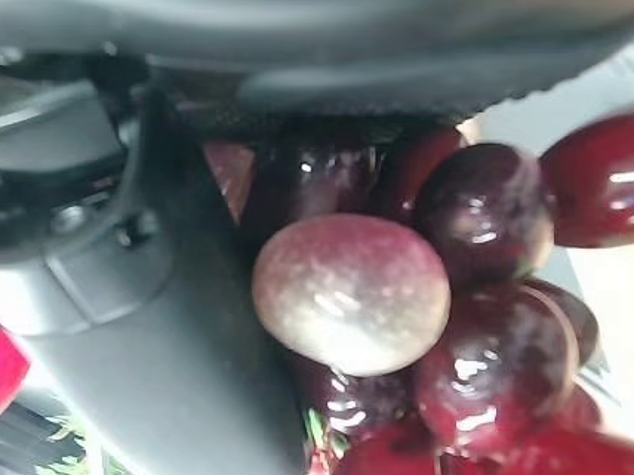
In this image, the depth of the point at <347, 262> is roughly 6.5cm.
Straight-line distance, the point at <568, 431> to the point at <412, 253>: 3.9cm.
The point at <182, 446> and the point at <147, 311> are 2.8cm apart.
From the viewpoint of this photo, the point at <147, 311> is 5.7cm away.
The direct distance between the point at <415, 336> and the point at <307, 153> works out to 3.5cm.
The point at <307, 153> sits 7.7cm from the camera.
